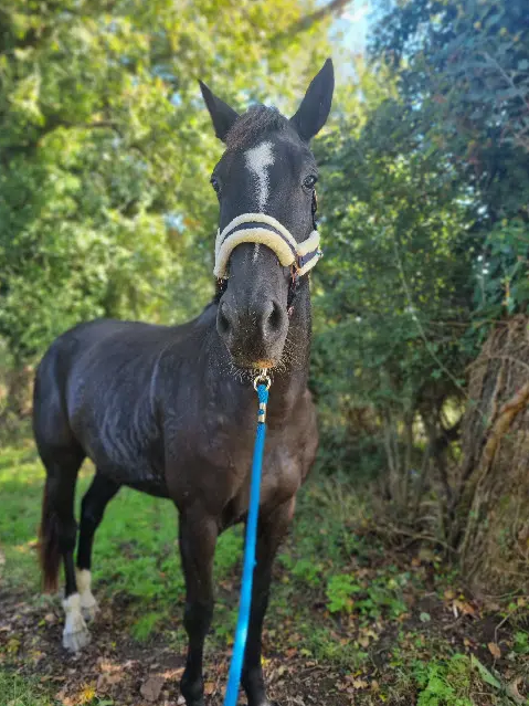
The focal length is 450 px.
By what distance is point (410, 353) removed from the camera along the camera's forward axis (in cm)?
364

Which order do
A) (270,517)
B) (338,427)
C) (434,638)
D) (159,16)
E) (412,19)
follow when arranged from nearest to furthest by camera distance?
(270,517), (434,638), (412,19), (338,427), (159,16)

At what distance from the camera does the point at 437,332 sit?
340 cm

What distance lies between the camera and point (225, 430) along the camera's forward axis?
71.4 inches

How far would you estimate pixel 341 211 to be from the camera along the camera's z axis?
12.7ft

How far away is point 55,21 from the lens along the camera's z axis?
858 centimetres

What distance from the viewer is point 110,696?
2.28 m

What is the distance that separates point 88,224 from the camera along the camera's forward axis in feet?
30.0

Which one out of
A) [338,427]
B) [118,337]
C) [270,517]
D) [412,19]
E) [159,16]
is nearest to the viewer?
[270,517]

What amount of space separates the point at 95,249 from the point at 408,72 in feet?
23.9

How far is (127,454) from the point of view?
235cm

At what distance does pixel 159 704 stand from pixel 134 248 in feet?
29.6

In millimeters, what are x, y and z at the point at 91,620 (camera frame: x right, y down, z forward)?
(-1148, 1769, 2961)

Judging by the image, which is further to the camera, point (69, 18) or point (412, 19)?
point (69, 18)

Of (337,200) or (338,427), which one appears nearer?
(337,200)

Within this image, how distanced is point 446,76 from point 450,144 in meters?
0.53

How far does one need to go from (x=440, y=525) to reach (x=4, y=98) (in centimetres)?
1007

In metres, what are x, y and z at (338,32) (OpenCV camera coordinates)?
(1.42, -6.14, 8.58)

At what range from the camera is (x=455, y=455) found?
3.89 m

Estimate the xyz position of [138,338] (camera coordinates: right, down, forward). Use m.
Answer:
(-0.79, -0.09, 2.80)

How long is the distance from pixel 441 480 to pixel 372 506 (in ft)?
2.08

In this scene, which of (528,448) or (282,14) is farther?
(282,14)

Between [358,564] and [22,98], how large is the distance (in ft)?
30.8
